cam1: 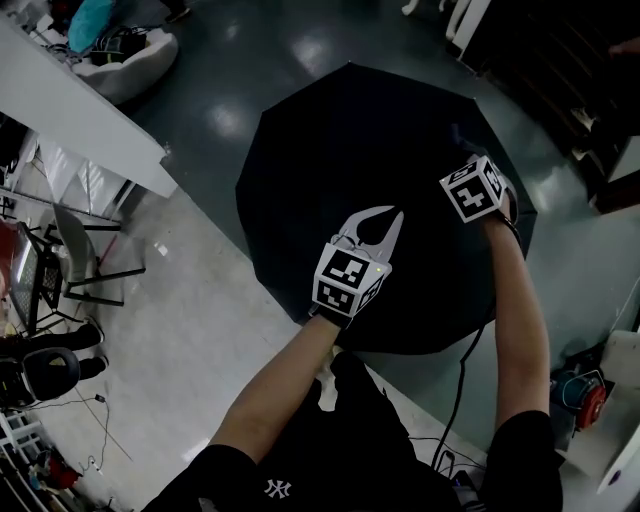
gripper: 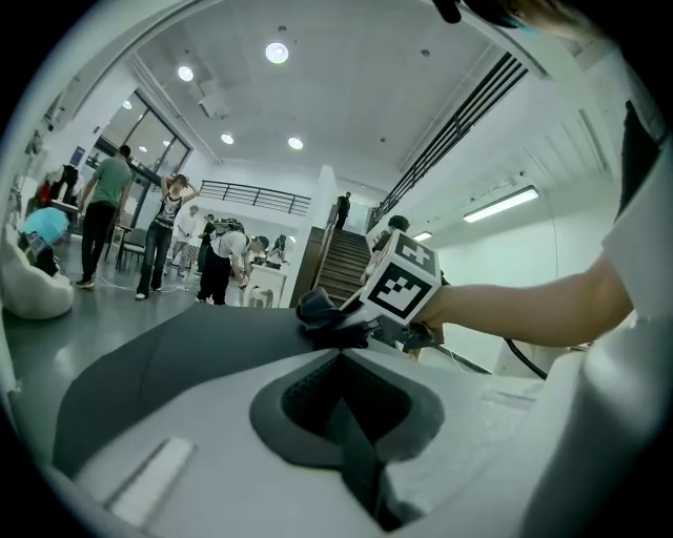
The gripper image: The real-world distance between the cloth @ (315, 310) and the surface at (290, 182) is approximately six hundred seventy-two centimetres.
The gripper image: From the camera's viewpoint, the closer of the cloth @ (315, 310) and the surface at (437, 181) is the cloth @ (315, 310).
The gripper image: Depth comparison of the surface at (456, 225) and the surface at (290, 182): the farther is the surface at (290, 182).
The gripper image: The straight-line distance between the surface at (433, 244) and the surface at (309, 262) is three hundred forty centimetres.
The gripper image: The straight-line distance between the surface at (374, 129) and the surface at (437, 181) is three hundred eighty-three centimetres.
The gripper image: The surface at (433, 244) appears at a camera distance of three hundred sixty centimetres.
